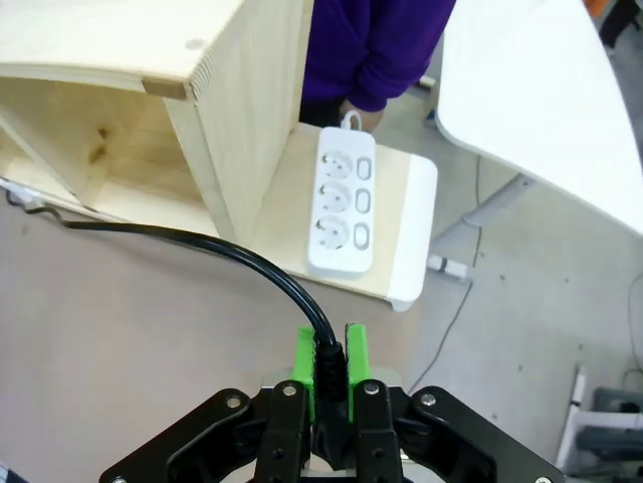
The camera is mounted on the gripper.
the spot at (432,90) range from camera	5.6 feet
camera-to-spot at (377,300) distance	1.5 feet
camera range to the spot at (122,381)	1.3 feet
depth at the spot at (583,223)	5.4 feet
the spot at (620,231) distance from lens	5.5 feet
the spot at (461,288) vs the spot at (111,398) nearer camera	the spot at (111,398)
